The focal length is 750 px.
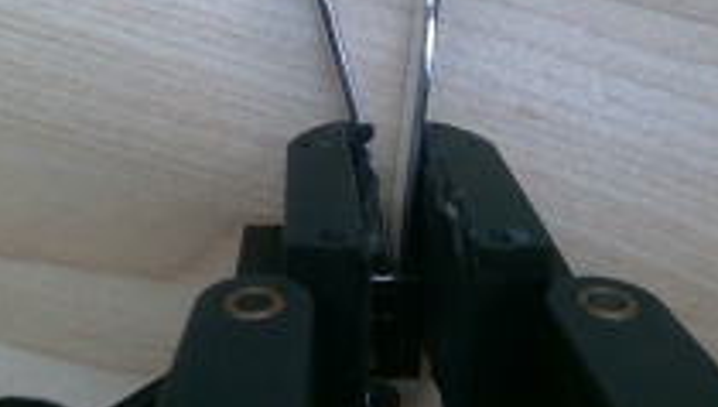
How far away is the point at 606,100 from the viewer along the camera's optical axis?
0.11m

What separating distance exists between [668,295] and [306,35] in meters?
0.07

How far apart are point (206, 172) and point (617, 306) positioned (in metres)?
0.06

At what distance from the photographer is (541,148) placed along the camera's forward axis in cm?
11.4

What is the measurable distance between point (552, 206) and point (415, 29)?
34 millimetres

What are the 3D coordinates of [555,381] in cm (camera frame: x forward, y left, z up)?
(7.1, -1.8, -1.6)

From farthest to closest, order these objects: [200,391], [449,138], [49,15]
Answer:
[49,15] → [449,138] → [200,391]

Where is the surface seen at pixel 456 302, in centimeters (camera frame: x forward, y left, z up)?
(7.9, -1.0, -1.0)

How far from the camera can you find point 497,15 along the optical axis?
11.3 cm

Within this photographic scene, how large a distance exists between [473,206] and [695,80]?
56 mm

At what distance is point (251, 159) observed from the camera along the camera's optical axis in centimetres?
11.3

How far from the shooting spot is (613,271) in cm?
11.5

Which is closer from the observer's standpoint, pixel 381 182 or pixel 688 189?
pixel 381 182

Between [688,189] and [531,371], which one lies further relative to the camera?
[688,189]

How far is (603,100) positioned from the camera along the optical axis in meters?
0.11

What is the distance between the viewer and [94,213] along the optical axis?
0.11 metres

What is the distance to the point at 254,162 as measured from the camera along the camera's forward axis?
0.370ft

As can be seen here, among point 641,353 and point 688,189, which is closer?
point 641,353

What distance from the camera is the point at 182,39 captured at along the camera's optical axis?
112 mm

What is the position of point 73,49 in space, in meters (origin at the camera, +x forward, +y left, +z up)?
(0.112, 0.044, 0.024)

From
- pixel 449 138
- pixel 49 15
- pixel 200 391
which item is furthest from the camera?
pixel 49 15
